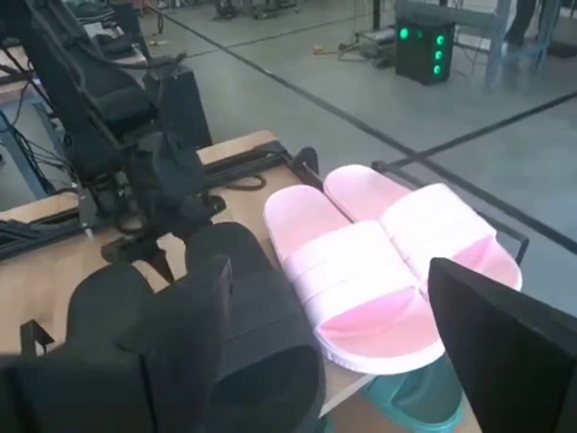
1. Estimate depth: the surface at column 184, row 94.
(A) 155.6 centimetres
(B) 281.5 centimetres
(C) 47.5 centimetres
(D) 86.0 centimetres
(B)
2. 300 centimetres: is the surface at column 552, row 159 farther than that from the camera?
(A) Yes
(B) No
(B)
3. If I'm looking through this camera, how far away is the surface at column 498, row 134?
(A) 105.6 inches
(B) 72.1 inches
(A)
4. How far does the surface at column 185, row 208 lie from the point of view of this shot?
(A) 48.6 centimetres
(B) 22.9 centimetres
(A)
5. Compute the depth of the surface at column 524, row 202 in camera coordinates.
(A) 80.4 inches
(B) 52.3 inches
(A)
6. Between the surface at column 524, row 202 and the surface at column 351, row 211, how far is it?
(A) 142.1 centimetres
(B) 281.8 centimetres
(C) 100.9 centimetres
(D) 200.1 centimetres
(D)
